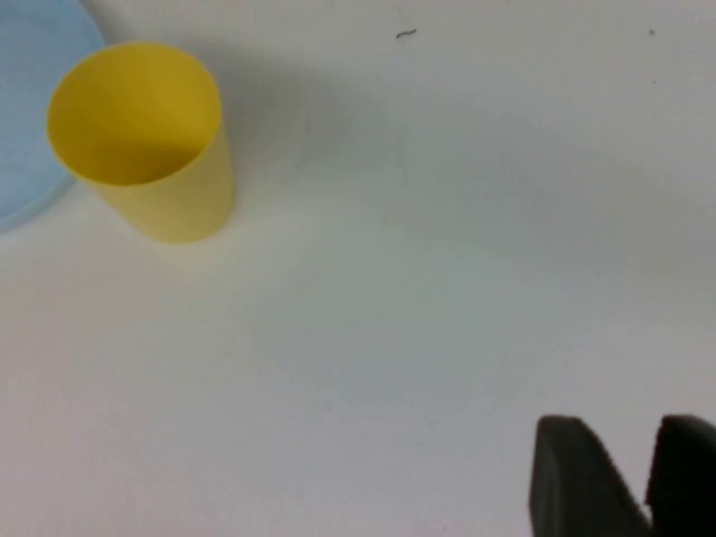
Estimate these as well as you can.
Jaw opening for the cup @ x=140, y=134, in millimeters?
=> 106 millimeters
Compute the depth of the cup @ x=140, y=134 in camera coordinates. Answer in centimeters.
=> 37.0 centimeters
